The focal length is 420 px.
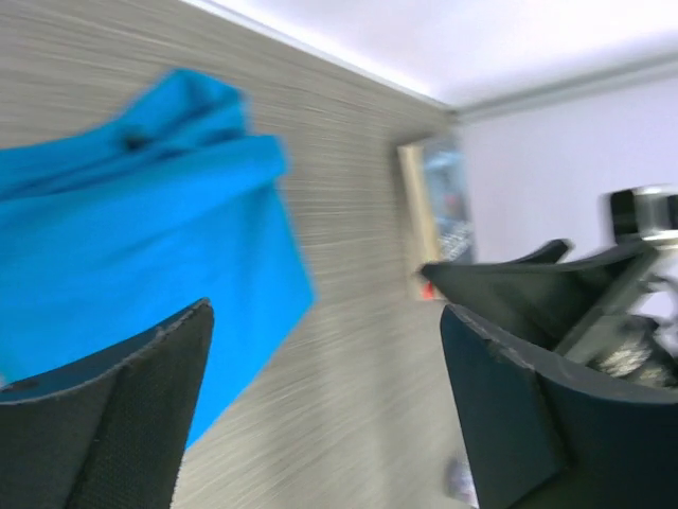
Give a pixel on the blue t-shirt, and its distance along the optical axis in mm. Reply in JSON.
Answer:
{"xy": [138, 233], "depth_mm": 268}

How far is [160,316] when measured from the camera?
0.912 ft

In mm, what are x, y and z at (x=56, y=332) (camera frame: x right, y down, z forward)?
(-157, 42, 228)

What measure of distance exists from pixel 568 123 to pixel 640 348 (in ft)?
1.644

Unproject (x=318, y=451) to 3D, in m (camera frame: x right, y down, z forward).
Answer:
(-0.022, 0.201, 0.429)

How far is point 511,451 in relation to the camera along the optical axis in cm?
9.2

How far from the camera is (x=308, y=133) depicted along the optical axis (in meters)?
0.430

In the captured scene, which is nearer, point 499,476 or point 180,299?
point 499,476

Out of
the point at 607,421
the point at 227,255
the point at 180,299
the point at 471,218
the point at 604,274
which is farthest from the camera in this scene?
the point at 471,218

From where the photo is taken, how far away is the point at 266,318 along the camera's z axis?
34.8cm

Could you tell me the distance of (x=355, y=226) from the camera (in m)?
0.487

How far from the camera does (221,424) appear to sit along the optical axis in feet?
1.117

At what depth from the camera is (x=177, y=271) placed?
0.948 feet

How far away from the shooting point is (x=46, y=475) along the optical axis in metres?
0.063

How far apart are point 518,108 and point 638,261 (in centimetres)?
52.4

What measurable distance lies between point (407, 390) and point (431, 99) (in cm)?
44.5

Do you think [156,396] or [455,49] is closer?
[156,396]

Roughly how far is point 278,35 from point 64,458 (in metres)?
0.417
